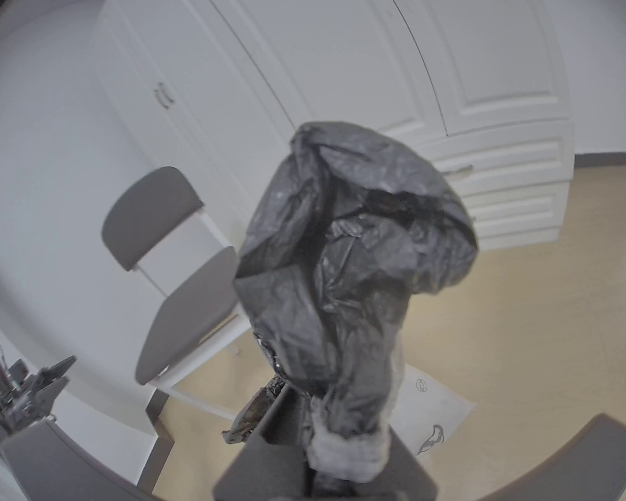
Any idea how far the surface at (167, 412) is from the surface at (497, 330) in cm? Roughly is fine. I get 152 cm.
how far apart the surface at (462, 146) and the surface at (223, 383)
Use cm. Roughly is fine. I get 125 cm.
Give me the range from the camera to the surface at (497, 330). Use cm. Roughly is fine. The depth is 42 cm.
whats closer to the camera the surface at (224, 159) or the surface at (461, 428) Should be the surface at (461, 428).
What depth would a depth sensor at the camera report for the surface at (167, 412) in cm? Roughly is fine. I'd say 76 cm.
